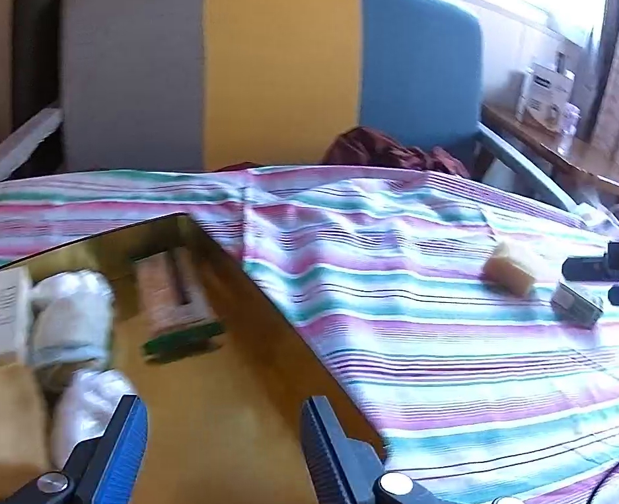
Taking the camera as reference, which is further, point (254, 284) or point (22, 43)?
point (22, 43)

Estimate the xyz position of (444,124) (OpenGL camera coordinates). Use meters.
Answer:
(0.378, 0.347, -1.033)

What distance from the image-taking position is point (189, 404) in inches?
9.87

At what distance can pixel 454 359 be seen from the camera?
0.328 meters

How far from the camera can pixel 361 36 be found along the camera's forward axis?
36.00 inches

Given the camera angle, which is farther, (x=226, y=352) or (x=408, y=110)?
(x=408, y=110)

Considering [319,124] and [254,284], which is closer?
[254,284]

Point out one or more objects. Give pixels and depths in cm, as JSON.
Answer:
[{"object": "grey-yellow-blue upholstered chair", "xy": [271, 66], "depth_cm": 90.5}]

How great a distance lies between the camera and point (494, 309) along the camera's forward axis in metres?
0.397

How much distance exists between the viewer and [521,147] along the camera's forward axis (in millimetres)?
1146

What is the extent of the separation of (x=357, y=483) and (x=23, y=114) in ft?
3.979

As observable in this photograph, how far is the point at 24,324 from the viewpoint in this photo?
0.745 ft

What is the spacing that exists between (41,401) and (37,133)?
0.788 meters

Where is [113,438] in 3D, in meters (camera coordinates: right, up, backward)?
(-0.044, -0.043, -0.078)

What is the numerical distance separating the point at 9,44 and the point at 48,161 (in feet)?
1.708

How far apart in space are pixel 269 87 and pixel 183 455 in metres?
0.877

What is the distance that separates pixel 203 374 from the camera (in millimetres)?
273

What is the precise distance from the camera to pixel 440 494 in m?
0.220
